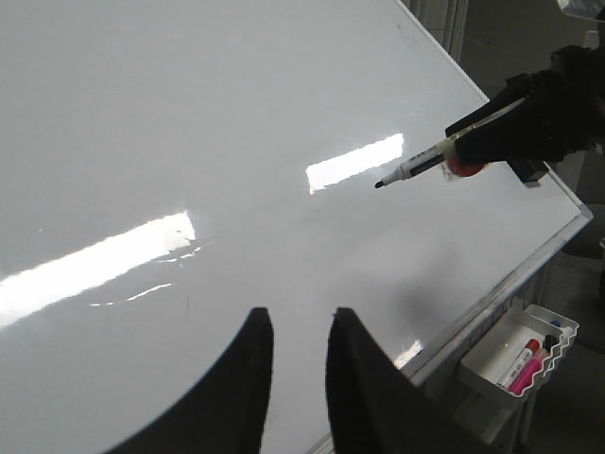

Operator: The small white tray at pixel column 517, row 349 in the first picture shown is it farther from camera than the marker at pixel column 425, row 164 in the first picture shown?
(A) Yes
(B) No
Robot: A
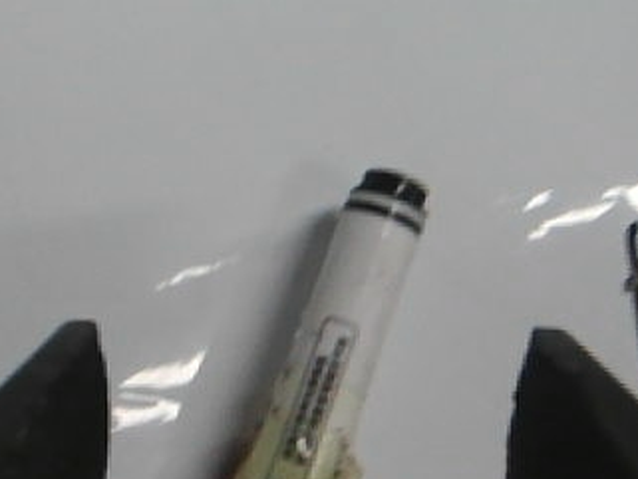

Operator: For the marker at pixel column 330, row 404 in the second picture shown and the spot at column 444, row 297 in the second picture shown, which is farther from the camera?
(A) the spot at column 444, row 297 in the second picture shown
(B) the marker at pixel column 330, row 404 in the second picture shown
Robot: A
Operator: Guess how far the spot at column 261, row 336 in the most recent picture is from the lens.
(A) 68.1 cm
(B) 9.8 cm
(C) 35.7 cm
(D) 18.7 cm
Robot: D
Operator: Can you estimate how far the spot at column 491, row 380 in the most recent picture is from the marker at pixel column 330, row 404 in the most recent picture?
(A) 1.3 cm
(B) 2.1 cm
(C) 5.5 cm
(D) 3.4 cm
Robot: C
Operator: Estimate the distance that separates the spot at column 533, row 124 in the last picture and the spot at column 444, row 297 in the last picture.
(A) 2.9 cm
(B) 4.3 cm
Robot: B
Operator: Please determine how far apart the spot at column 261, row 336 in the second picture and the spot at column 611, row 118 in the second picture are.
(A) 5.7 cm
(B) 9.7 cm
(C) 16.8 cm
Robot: B
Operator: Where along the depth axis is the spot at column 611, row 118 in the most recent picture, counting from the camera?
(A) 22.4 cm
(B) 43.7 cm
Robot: A
